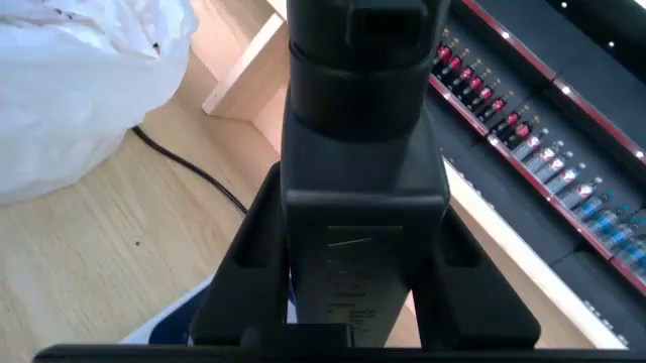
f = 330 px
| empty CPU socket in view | no |
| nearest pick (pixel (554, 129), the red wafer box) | no red wafer box in view |
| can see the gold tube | no |
